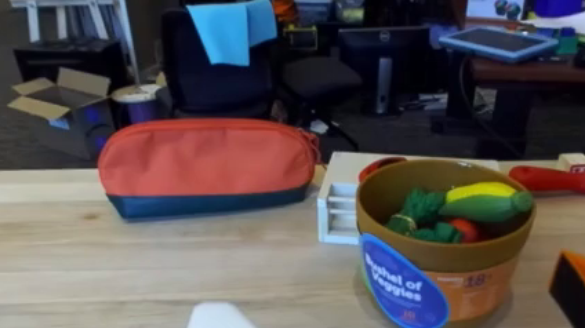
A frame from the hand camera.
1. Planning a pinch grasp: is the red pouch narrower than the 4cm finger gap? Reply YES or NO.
NO
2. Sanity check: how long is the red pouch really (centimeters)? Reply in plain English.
It's about 24.2cm long.
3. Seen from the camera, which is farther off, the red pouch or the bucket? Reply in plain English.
The red pouch, it's more distant.
